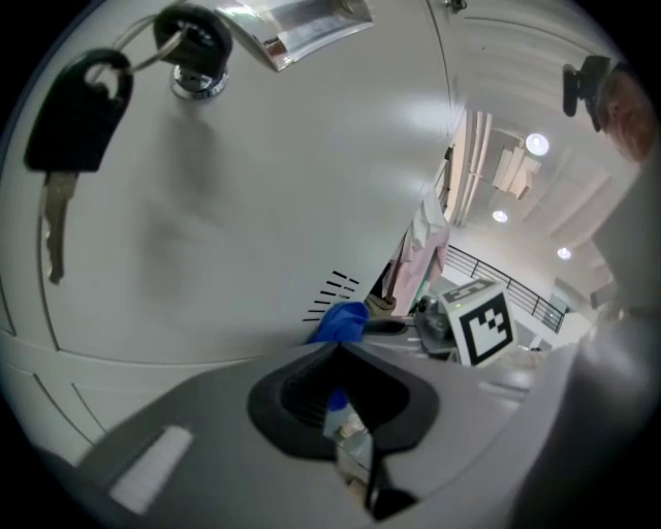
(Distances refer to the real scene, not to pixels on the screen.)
> How long would a straight line from the spot at (466,225) to the spot at (217,346) be? A rough figure will do.
approx 6856 mm
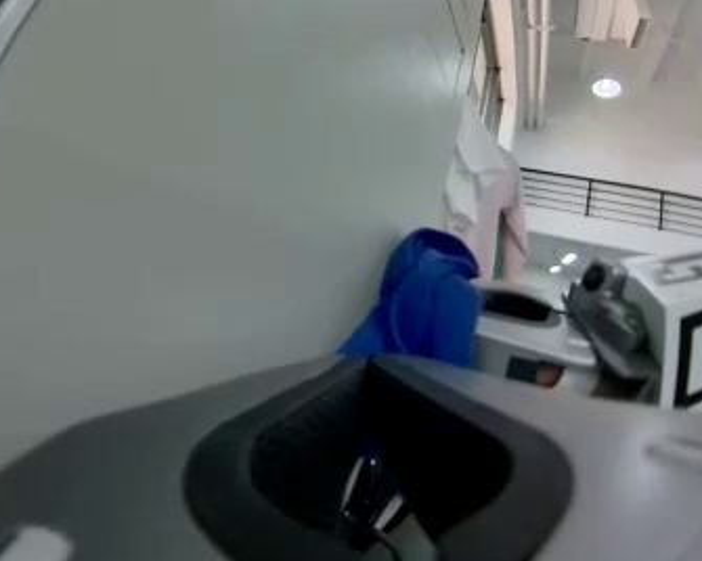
> How long would a straight line from the spot at (472,218) to the spot at (508,137) be? A rough figure will do.
approx 5013 mm
